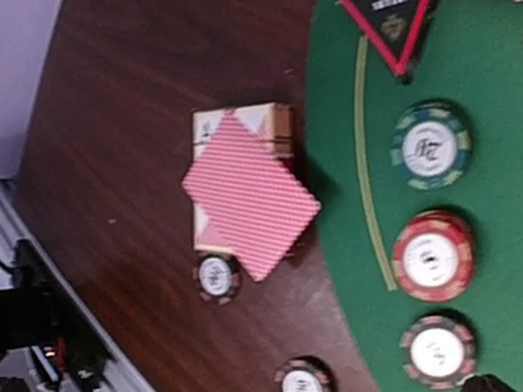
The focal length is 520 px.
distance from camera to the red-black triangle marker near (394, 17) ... 9.8 inches
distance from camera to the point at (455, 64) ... 9.5 inches
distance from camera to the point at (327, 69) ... 11.4 inches
